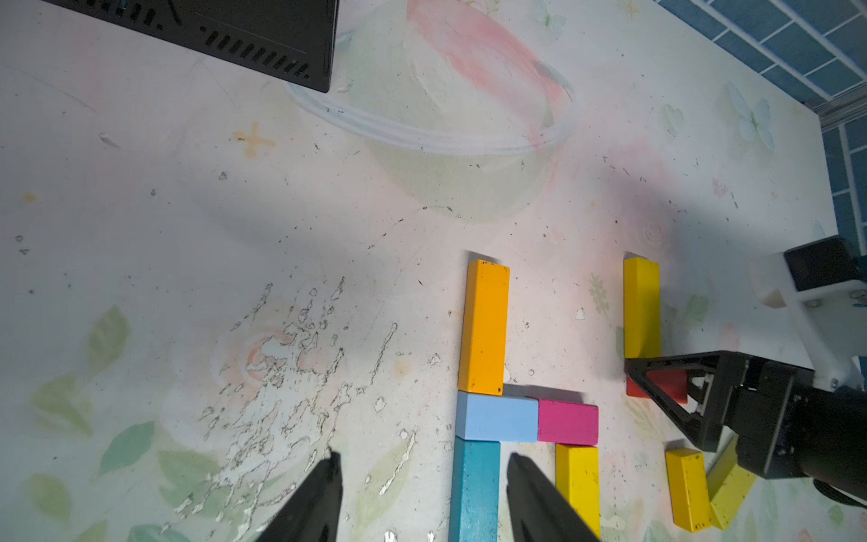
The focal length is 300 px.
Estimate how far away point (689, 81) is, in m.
0.39
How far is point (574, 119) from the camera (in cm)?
30.2
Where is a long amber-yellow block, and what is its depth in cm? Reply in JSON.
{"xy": [483, 341], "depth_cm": 21.6}
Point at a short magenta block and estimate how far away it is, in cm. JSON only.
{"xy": [567, 420], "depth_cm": 23.2}
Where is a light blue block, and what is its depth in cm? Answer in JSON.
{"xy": [498, 418], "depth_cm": 21.2}
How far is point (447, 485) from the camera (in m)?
0.21
